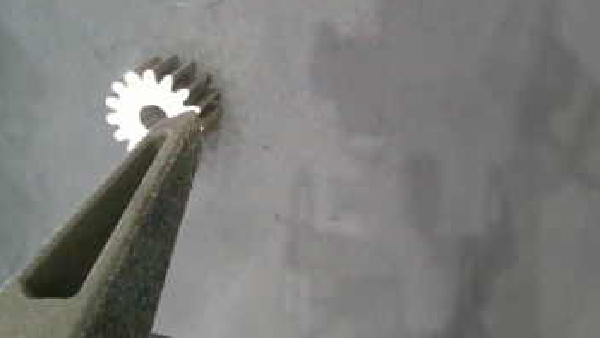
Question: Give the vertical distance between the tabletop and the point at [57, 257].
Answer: approximately 8.4 in

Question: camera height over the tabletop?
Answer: approximately 10.9 in

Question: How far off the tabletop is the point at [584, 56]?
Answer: approximately 0.0 in

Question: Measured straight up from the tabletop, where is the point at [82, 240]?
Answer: approximately 8.2 in

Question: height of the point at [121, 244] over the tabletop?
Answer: approximately 8.3 in

